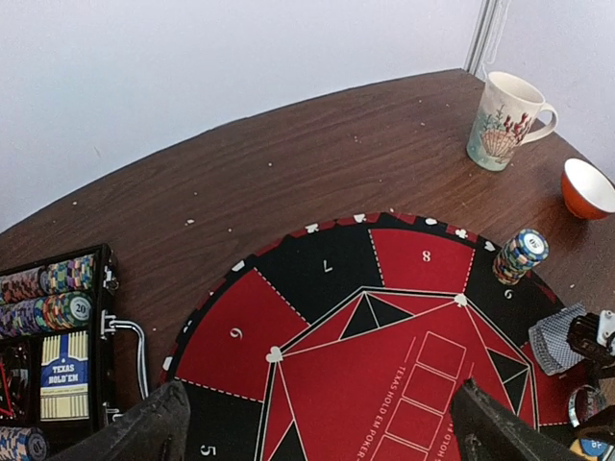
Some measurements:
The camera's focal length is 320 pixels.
**Question:** Between point (294, 36) and the orange bowl near (588, 187), how far is it? Report lengths in millimeters. No need to be exact.
**Answer:** 553 millimeters

**Question:** In this image, which is closer: the open black case or point (330, 200)?
**Answer:** the open black case

